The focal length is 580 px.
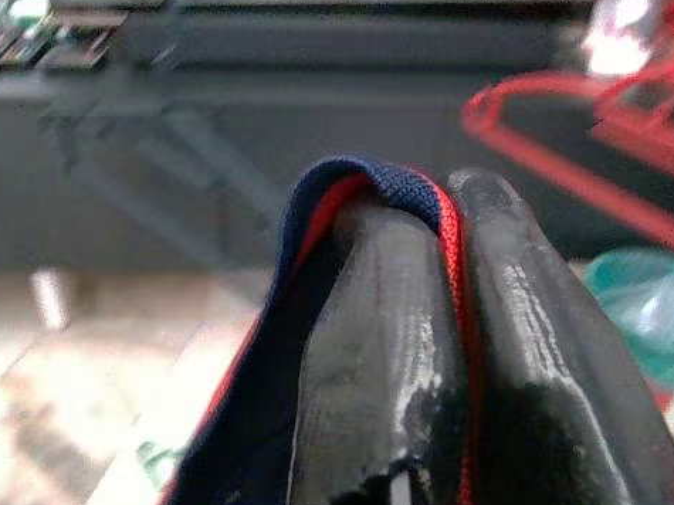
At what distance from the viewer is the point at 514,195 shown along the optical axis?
3.35 inches

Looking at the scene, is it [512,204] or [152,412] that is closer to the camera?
[512,204]

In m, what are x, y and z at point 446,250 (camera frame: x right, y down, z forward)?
(0.014, 0.000, 0.074)

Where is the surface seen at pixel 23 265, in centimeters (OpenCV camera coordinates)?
(-53.2, 2.1, 97.9)

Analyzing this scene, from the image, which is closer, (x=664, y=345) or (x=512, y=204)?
(x=512, y=204)

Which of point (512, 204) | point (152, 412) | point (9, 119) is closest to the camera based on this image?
point (512, 204)

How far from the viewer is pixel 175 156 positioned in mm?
877

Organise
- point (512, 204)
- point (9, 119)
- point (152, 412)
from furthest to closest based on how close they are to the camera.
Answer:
point (152, 412), point (9, 119), point (512, 204)

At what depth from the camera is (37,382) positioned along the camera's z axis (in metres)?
1.07

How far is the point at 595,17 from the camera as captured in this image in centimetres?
106.8

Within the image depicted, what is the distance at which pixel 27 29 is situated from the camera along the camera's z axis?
1.05m

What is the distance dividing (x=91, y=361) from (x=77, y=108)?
514mm

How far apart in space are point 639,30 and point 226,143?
0.76 m

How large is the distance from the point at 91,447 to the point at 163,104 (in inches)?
22.81

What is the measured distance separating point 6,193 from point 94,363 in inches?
14.71

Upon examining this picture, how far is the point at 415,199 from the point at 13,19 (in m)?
1.23

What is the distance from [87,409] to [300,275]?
1060 millimetres

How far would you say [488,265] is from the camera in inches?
2.66

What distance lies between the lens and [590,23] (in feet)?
3.52

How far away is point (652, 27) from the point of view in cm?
110.8

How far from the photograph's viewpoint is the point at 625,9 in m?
1.00

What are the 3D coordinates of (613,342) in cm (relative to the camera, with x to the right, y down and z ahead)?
(3.0, 1.0, 6.3)

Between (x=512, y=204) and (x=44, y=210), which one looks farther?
(x=44, y=210)
